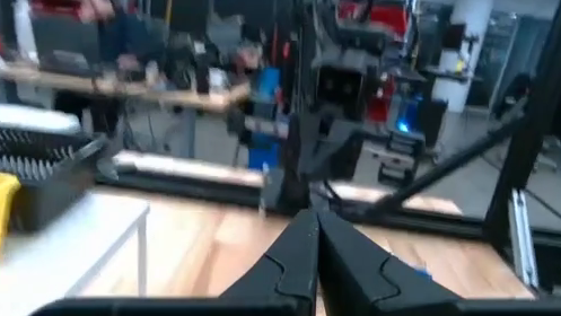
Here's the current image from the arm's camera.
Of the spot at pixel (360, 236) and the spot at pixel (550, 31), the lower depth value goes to the spot at pixel (360, 236).
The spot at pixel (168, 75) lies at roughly eighty-two inches from the camera.
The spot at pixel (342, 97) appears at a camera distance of fourteen inches.
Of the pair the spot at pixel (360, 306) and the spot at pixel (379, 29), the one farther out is the spot at pixel (379, 29).
